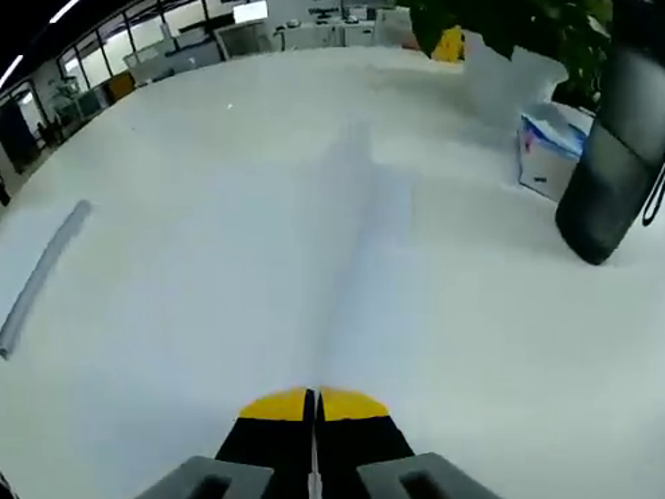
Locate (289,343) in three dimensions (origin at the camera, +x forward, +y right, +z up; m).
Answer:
(0.145, -0.023, -0.050)

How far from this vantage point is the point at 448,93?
418 mm

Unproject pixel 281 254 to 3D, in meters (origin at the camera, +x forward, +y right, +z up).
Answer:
(0.187, -0.034, -0.003)

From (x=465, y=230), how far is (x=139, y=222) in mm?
287

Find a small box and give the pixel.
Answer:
(547, 149)

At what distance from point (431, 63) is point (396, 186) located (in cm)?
62.7

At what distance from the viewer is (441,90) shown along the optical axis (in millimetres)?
427

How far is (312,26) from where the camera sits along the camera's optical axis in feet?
6.519

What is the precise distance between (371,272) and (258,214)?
10.1 cm

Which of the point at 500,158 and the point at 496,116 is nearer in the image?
the point at 500,158

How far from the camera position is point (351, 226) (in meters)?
0.202

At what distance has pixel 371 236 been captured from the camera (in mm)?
195

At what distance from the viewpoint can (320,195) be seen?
0.746ft

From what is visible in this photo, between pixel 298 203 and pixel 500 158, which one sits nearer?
pixel 298 203

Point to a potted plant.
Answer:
[512,2]

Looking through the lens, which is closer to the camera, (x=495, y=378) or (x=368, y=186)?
(x=495, y=378)

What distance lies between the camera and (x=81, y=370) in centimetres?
12.5

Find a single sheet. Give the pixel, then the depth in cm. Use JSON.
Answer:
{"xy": [351, 237], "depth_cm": 19.5}

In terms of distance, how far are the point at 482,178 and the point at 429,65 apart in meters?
0.557

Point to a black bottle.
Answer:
[617, 136]

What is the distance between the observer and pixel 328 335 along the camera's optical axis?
14.7 cm
